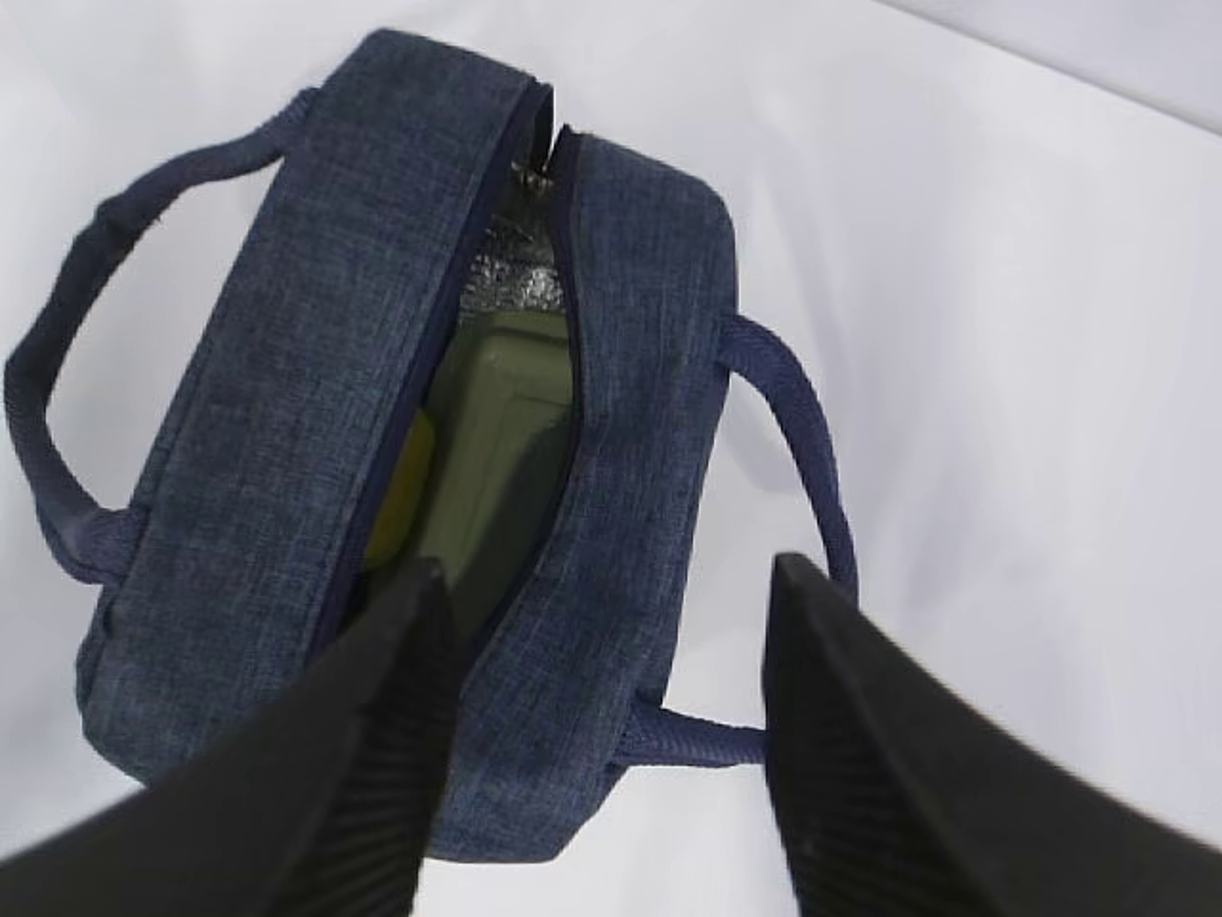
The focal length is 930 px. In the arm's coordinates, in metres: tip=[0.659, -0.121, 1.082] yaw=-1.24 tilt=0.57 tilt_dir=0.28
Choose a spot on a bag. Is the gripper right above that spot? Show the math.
Bag: at (277, 344)
Going straight down, the gripper lands at: (583, 587)
Error right in the image ≈ -0.078 m
Error up in the image ≈ 0.063 m
Image right, in the arm's axes = (cos(yaw), sin(yaw)) = (cos(-1.24), sin(-1.24)) = (0.325, -0.946)
Image up, in the arm's axes = (-sin(yaw), cos(yaw)) = (0.946, 0.325)
Move = error right × image right + error up × image up = -0.078 × (0.325, -0.946) + 0.063 × (0.946, 0.325) = (0.034, 0.094) m
Target = tip + move = (0.659, -0.121) + (0.034, 0.094) = (0.693, -0.027) m
Length of the move = √(0.034² + 0.094²) = 0.100 m
Lined up (within 0.02 m)? 0.100 ≥ 0.02, so no
